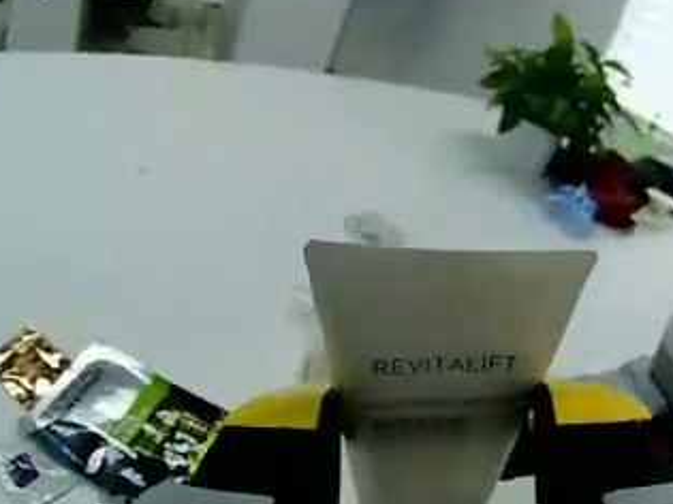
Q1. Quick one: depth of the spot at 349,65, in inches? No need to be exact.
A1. 136 inches, roughly.

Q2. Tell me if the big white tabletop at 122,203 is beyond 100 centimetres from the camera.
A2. Nope

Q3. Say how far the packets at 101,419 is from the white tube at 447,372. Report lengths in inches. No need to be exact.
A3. It's about 12 inches.

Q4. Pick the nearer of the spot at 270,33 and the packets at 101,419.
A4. Going with the packets at 101,419.

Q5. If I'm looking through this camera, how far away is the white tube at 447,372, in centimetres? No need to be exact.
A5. Somewhere near 9 centimetres.

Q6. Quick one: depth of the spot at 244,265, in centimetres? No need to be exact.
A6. Around 49 centimetres.

